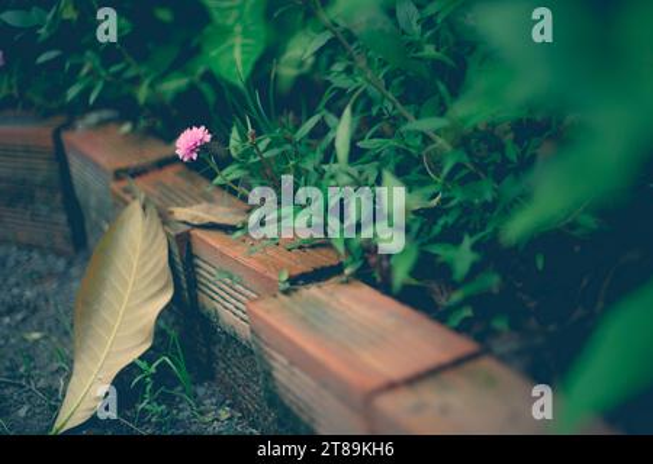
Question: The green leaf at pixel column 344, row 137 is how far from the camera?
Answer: Roughly 35.8 in from the viewpoint.

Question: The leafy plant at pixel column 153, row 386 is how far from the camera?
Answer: Roughly 43.8 in from the viewpoint.

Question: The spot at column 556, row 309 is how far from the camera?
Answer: Roughly 36.1 in from the viewpoint.

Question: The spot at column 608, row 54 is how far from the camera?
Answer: Roughly 25.1 in from the viewpoint.

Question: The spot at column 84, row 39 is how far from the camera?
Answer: Roughly 52.2 in from the viewpoint.

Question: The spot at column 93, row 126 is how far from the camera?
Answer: Roughly 55.6 in from the viewpoint.

